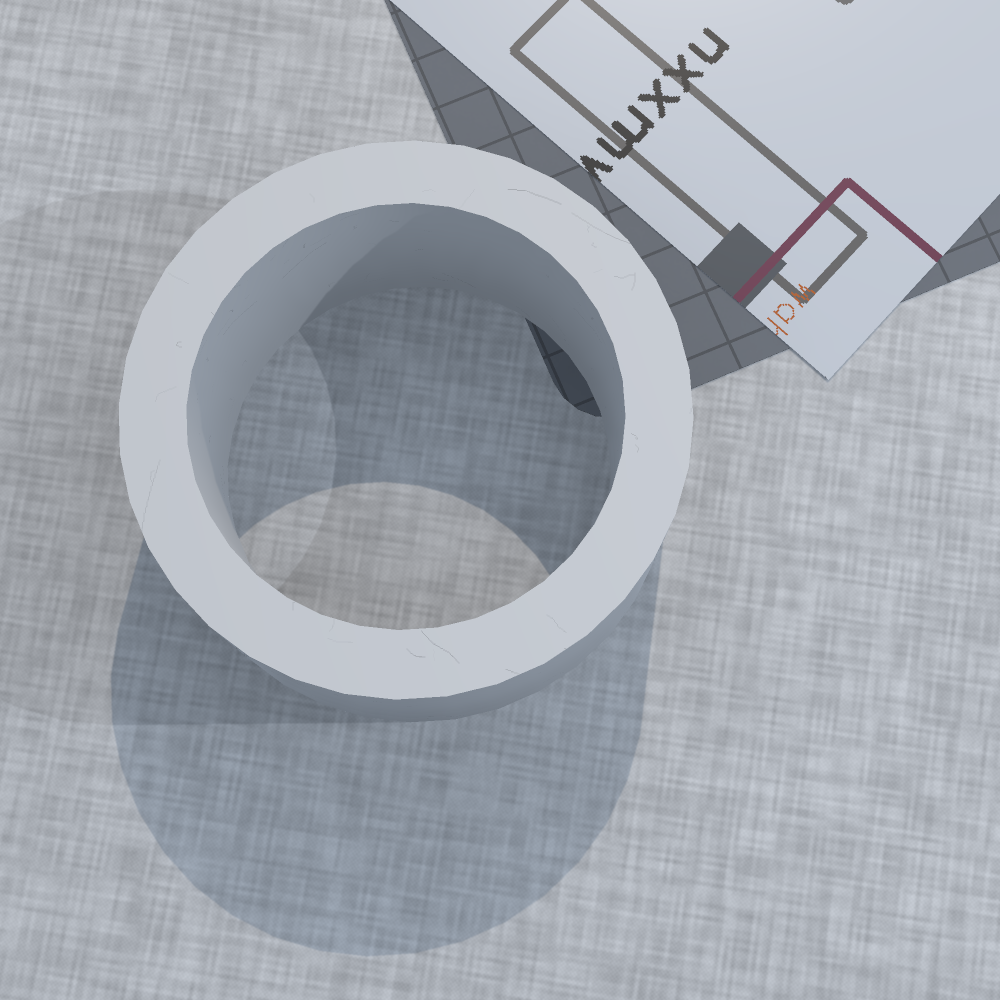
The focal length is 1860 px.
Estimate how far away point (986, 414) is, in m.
0.371
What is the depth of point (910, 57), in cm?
38.5
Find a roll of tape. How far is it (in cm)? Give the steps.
Location: (335, 259)
Endpoints: (277, 678), (531, 169)
Span in the image = sqrt((531 - 277)^2 + (678 - 169)^2) = 569 px
Physical span: about 10.0 cm
Depth = focal length * physical span / span in the image = 1860 * 10.0 / 569 = 32.7 cm
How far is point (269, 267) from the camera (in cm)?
33.4
